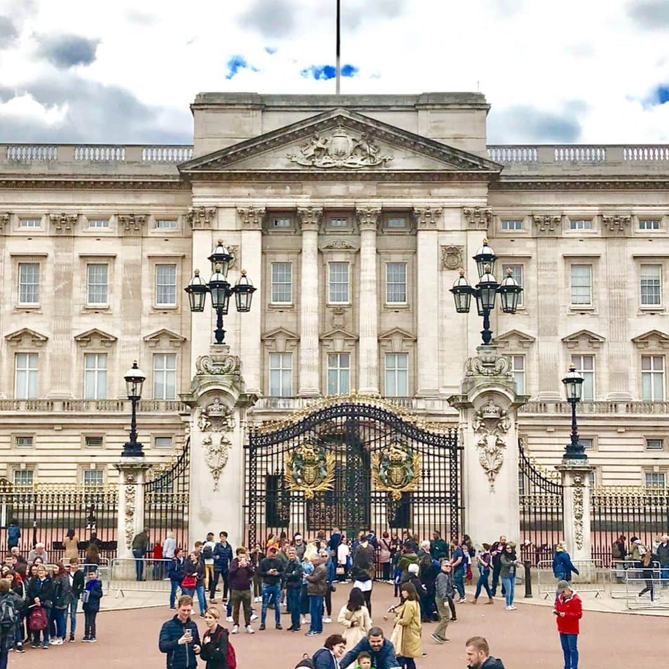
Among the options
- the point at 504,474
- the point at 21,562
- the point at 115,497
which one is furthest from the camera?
the point at 115,497

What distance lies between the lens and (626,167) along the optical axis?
54.2 m

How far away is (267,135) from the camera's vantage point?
51219 mm

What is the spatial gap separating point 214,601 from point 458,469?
7505mm

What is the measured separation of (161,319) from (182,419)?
540cm

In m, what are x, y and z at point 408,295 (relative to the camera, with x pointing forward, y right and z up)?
(52.69, 3.60, 1.91)

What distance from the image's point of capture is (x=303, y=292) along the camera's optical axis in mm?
51812

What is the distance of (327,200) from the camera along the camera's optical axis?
52031 millimetres

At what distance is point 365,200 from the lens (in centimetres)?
5206

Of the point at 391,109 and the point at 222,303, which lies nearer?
the point at 222,303

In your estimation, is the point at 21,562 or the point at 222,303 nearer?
the point at 21,562

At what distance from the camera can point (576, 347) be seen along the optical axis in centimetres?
5334

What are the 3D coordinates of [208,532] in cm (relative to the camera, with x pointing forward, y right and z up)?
(2612, -304, -477)

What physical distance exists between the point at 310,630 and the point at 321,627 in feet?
1.09

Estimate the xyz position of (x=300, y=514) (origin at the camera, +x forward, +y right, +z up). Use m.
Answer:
(29.80, -0.95, -4.95)

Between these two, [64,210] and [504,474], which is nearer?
[504,474]

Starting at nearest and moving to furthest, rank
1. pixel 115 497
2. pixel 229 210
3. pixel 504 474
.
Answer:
1. pixel 504 474
2. pixel 115 497
3. pixel 229 210

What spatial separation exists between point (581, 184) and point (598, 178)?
2.91 feet

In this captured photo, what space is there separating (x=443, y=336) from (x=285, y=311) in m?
7.77

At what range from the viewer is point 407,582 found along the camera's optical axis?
16234 mm

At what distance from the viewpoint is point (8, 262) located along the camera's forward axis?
177 ft

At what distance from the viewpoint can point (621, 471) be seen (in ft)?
171

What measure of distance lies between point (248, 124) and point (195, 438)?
29.1 metres
